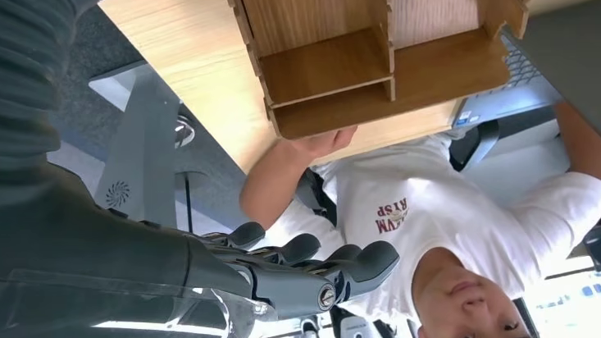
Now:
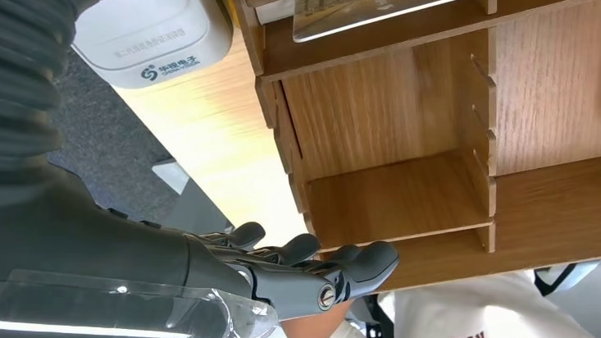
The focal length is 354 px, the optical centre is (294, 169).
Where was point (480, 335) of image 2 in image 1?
[402, 200]
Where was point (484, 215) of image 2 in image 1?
[386, 71]
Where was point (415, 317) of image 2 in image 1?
[353, 194]
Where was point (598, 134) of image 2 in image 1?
[469, 12]
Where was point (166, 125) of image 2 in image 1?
[130, 17]
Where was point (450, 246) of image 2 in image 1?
[366, 99]
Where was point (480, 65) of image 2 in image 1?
out of view
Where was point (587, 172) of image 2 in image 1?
[461, 42]
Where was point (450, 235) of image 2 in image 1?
[366, 92]
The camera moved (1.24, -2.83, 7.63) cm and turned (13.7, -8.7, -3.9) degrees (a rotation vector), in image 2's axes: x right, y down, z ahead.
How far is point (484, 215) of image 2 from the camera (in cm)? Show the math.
Match in image 1: (386, 71)
Lens distortion: small
With the camera's turn undone = (386, 71) rotated by (-13.7, 8.7, 3.9) degrees = (446, 164)
Parallax in y = 164 - 215 = -51 px
Pixels from centre = 164 - 169 = -5 px
Depth = (focal length * move down - pixels from centre * move ahead) / parallax = (354 * (-2.83) - (-5) * 7.63) / (-51) = (-1001.82 - (-38.15)) / (-51) = -963.67 / (-51) = 18.9 cm
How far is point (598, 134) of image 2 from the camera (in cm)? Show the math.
Match in image 1: (469, 12)
Lens distortion: small
With the camera's turn undone = (469, 12) rotated by (-13.7, 8.7, 3.9) degrees = (534, 110)
Parallax in x = 534 - 598 = -64 px
Pixels from centre = 534 - 294 = 240 px
Depth = (focal length * move right - pixels from centre * move ahead) / parallax = (354 * 1.24 - 240 * 7.63) / (-64) = (438.96 - 1831.2) / (-64) = -1392.24 / (-64) = 21.8 cm
